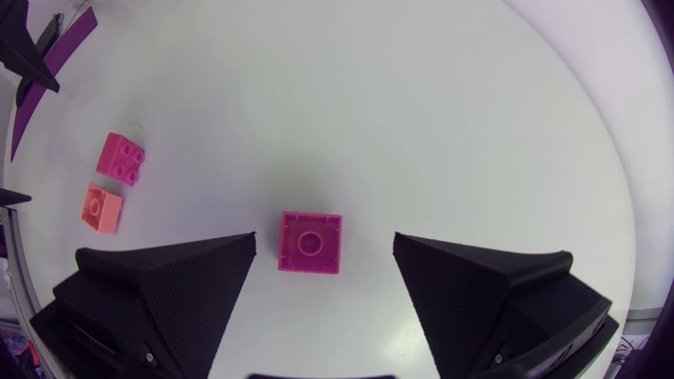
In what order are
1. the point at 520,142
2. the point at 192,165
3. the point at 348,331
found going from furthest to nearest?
the point at 520,142
the point at 192,165
the point at 348,331

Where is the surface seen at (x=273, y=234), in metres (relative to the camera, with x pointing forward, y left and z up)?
(0.141, 0.034, -0.035)

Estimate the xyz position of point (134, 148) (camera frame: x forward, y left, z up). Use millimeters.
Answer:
(134, 144, 21)

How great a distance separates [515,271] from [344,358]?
5.01 inches

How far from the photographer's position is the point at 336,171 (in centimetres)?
15.4

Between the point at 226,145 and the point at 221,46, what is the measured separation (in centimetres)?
10.3

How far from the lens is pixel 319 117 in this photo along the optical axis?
163mm

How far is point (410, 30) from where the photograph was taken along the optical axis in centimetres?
19.7

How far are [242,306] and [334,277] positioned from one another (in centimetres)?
6.1

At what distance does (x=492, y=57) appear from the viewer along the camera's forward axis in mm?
201

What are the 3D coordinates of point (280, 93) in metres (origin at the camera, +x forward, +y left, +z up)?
(0.167, 0.035, 0.062)

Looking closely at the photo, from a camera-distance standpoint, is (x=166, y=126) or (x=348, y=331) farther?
(x=166, y=126)

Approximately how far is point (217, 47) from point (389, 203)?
19.6 cm

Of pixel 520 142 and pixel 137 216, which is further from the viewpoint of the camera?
pixel 520 142

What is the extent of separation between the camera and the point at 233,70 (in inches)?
6.75

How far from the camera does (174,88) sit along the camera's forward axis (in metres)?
0.165

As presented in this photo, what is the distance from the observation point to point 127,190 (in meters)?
0.141

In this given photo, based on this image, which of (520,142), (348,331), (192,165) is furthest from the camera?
(520,142)

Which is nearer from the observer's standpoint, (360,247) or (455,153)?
(360,247)

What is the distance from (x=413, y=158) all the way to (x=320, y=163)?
0.211ft

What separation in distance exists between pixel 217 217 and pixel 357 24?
0.203 metres

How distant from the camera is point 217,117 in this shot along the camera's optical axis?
0.523 ft

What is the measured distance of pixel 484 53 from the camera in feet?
0.659
